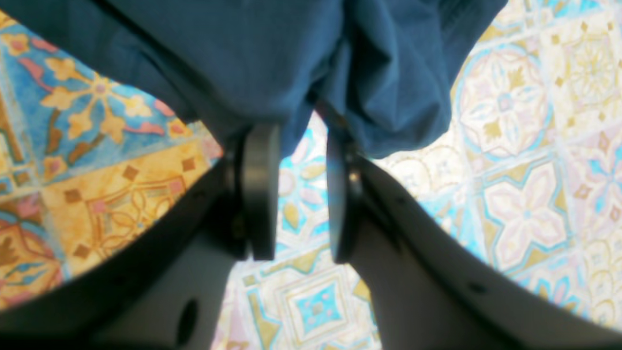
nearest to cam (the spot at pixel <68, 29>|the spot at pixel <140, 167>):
spot at pixel <68, 29>
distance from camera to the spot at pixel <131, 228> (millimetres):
184
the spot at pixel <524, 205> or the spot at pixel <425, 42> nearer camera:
spot at pixel <425, 42>
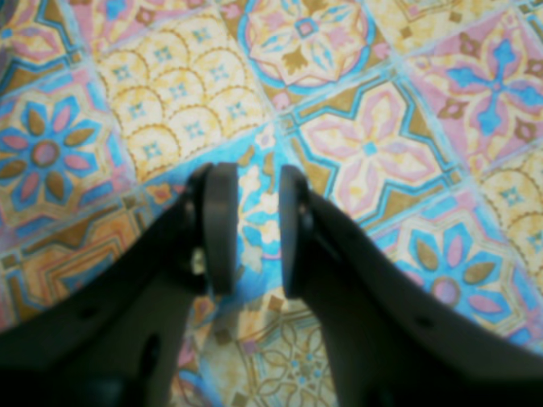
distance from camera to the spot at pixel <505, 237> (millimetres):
184
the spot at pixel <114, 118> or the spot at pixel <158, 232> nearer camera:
spot at pixel <158, 232>
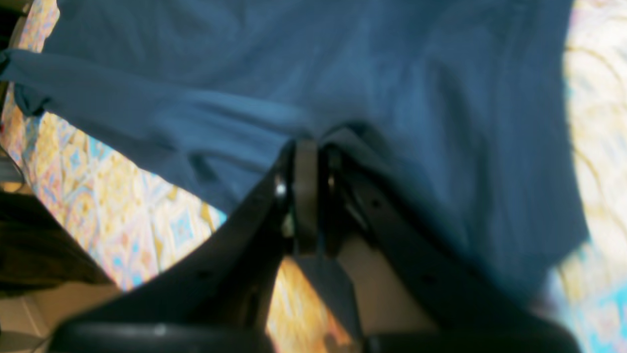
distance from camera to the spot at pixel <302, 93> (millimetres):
170
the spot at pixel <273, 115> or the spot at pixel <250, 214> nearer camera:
spot at pixel <250, 214>
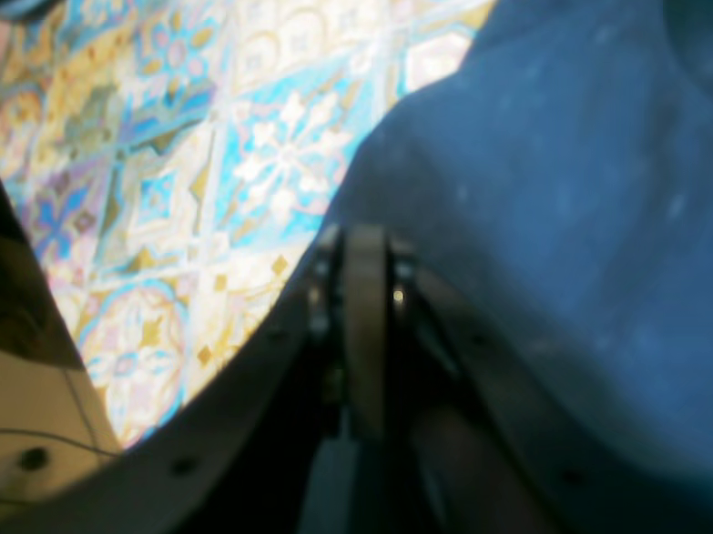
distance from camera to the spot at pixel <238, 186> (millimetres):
231
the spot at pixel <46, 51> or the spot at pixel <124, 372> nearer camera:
spot at pixel <124, 372>
